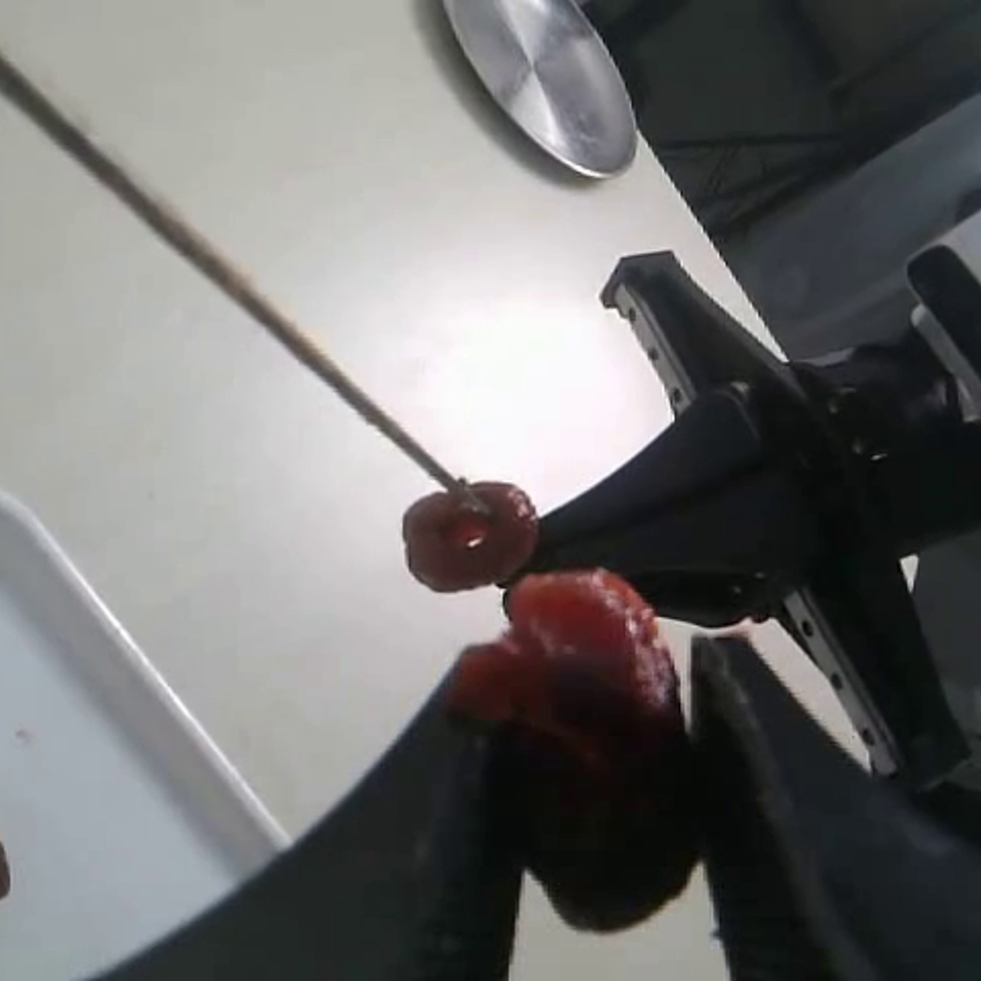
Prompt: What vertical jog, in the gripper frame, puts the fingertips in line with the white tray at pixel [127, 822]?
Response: down: 0.163m

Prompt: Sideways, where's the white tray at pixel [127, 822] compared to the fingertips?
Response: left: 0.155m

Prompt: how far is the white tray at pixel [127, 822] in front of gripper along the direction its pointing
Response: 0.170m

